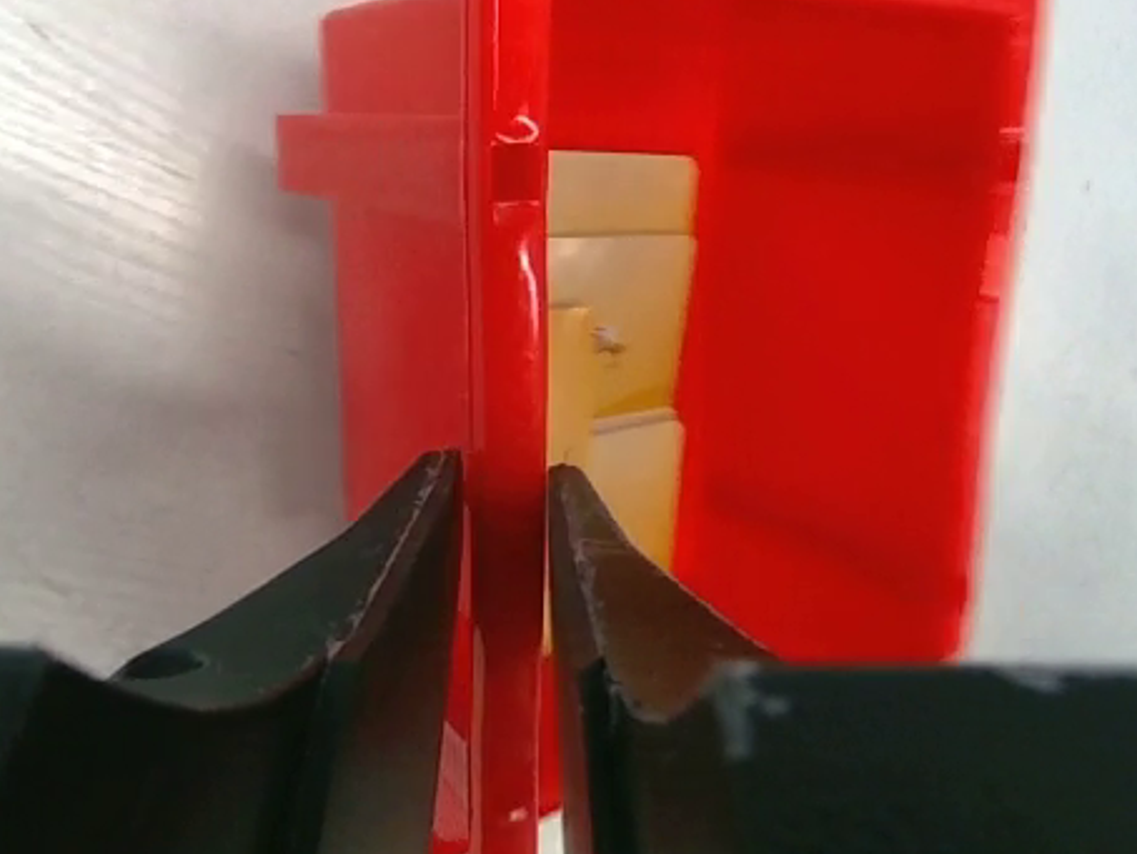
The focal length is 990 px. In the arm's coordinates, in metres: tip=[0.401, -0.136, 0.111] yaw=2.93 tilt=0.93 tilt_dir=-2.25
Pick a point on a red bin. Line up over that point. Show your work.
Red bin: at (842, 339)
Where the gripper would land: (500, 485)
Gap right in the image ≈ 0.101 m
Gap up in the image ≈ 0.019 m
Image right, in the arm's axes = (cos(yaw), sin(yaw)) = (cos(2.93), sin(2.93)) = (-0.978, 0.210)
Image up, in the arm's axes = (-sin(yaw), cos(yaw)) = (-0.210, -0.978)
Move = gap right * image right + gap up * image up = 0.101 * (-0.978, 0.210) + 0.019 * (-0.210, -0.978) = (-0.103, 0.003) m
Goal = tip + move = (0.401, -0.136) + (-0.103, 0.003) = (0.298, -0.133) m
Distance to move = sqrt((-0.103)^2 + 0.003^2) = 0.103 m
Lined up before the move (within 0.02 m)? 0.103 >= 0.02, so no
